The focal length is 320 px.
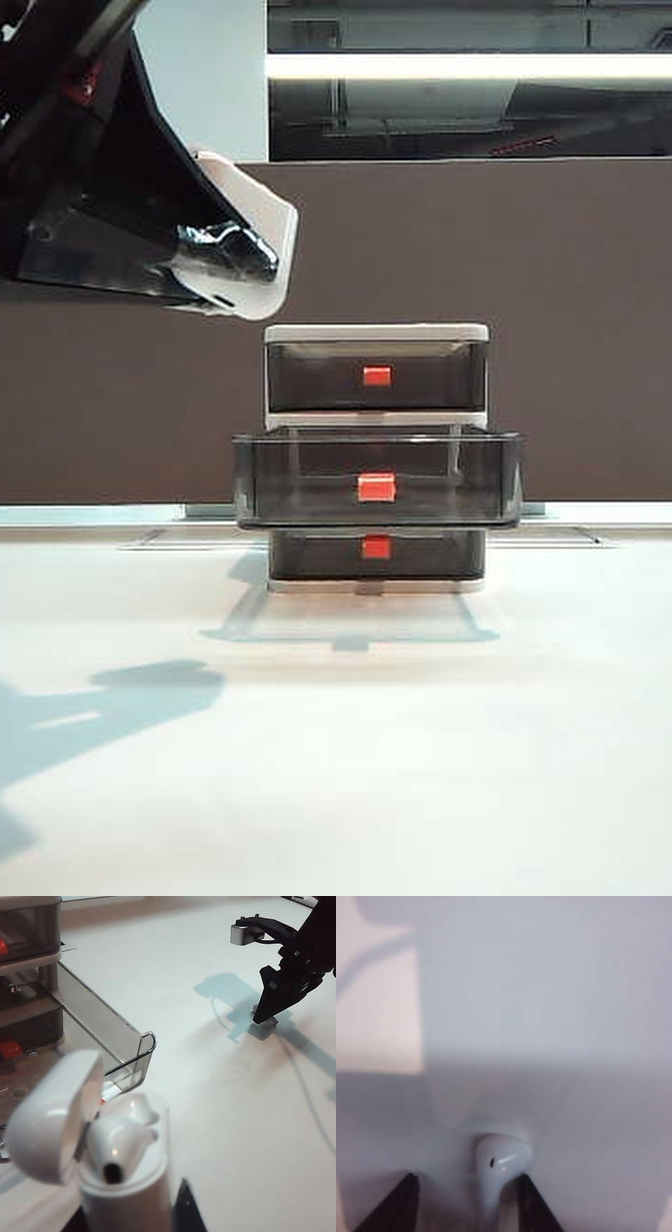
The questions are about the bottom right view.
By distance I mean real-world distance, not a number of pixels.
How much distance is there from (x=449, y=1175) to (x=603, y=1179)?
5.1cm

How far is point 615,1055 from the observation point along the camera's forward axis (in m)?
0.093

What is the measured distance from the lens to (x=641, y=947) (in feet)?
0.274

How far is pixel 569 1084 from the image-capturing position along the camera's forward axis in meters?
0.096

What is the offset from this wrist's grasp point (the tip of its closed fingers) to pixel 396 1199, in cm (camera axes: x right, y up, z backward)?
(-1.8, 0.2, 1.3)

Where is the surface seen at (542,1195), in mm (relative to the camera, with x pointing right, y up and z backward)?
(13, -45, -108)

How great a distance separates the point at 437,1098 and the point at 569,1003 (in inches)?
1.93

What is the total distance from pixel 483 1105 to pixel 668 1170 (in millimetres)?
62

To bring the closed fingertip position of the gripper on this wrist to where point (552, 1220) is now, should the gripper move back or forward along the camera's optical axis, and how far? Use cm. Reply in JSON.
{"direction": "back", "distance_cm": 1.7}

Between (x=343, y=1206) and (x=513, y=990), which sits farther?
(x=343, y=1206)

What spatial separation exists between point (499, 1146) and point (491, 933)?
2.33 inches

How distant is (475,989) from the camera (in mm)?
89

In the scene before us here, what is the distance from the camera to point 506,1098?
99 millimetres

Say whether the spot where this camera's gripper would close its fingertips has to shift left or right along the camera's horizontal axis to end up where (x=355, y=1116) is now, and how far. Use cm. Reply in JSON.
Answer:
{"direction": "left", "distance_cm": 3.8}

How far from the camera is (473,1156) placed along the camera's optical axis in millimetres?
106

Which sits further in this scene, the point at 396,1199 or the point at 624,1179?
the point at 624,1179

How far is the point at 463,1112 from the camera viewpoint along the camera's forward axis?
3.98 inches

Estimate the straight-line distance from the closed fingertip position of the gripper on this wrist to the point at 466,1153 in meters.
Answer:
0.012

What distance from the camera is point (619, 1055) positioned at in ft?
0.304

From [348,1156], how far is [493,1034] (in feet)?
0.216

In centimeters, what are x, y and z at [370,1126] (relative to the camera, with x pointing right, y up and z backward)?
(-4.4, -2.1, -10.4)

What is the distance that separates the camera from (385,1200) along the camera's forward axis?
0.082 meters

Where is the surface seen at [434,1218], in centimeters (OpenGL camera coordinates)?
(-2.5, -5.5, -11.3)

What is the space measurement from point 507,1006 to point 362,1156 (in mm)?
71
